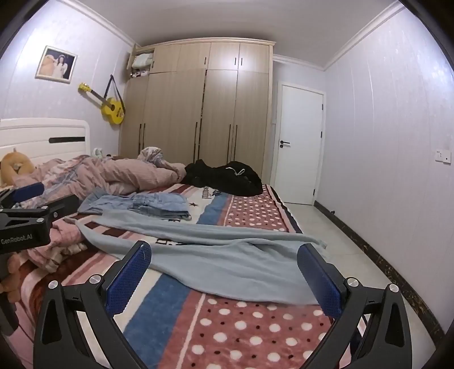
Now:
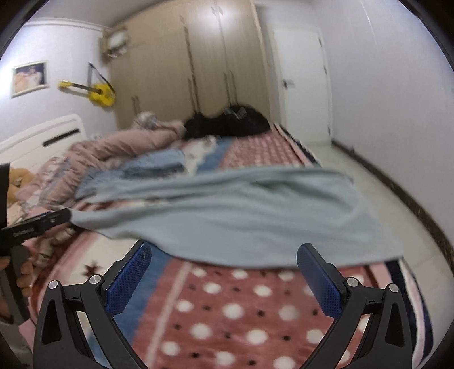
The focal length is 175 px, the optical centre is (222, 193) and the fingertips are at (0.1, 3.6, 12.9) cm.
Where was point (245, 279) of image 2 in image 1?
[246, 308]
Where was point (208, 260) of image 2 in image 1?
[218, 293]
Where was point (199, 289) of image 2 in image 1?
[215, 312]
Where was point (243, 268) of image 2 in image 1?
[244, 301]
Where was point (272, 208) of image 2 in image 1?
[264, 264]
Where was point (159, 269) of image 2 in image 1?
[183, 296]
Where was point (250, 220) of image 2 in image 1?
[247, 270]
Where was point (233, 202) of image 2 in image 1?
[234, 255]
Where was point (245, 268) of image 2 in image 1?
[246, 301]
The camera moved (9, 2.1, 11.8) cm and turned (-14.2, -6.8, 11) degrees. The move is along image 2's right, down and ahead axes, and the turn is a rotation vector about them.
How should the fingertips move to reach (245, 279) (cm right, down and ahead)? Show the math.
Same point in image 1: (246, 308)
Lens distortion: too large to triangulate
Depth ≈ 21.2 cm
Right of the camera ≈ 3.1 cm
Down from the camera ≈ 11.5 cm
From the fingertips = (right, down, depth) - fingertips = (3.1, 11.5, 21.2) - (0.1, 3.6, 12.9) = (3.0, 7.9, 8.3) cm
Is that point where the fingertips would close? no
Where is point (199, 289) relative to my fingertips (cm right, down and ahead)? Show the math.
Same point in image 1: (215, 312)
Lens distortion: too large to triangulate
Depth ≈ 20.8 cm
Right of the camera ≈ -3.1 cm
Down from the camera ≈ 12.9 cm
From the fingertips = (right, down, depth) - fingertips = (-3.1, 12.9, 20.8) - (0.1, 3.6, 12.9) = (-3.2, 9.3, 7.9) cm
Is that point where the fingertips would close? no
